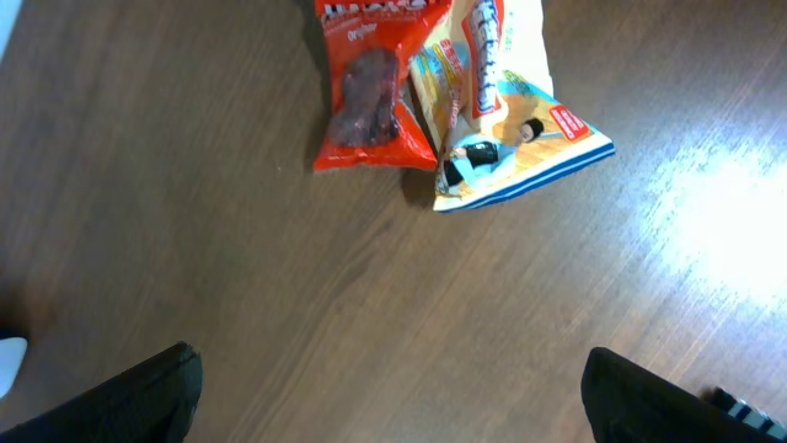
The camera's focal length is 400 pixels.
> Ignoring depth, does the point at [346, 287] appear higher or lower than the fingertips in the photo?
In the photo, the point at [346, 287] appears higher than the fingertips.
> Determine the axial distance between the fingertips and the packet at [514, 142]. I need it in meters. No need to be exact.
0.22 meters in the pointing direction.
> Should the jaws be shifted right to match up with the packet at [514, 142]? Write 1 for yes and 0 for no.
1
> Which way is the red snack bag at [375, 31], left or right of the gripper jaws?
I'd say left.
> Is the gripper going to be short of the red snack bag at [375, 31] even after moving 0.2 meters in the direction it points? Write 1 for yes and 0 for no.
1
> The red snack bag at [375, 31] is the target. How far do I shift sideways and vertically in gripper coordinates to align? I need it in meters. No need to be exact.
Shift 0.01 meters to the left and 0.08 meters up.
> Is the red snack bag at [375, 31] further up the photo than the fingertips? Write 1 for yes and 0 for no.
1.
